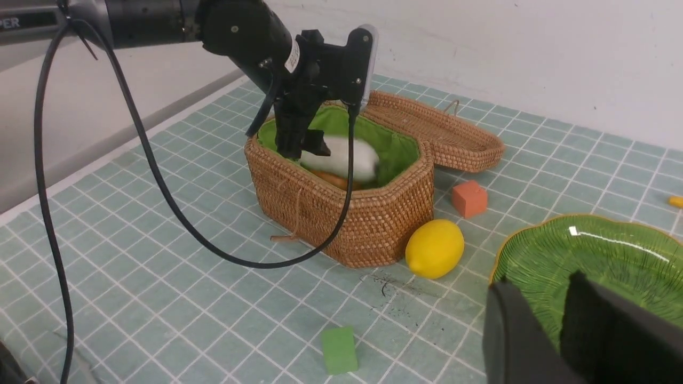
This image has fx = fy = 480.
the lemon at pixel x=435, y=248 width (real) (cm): 8
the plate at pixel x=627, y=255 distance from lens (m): 0.60
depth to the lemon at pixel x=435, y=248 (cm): 59
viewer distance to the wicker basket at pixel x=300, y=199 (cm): 63
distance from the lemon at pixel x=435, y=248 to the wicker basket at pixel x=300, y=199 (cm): 18
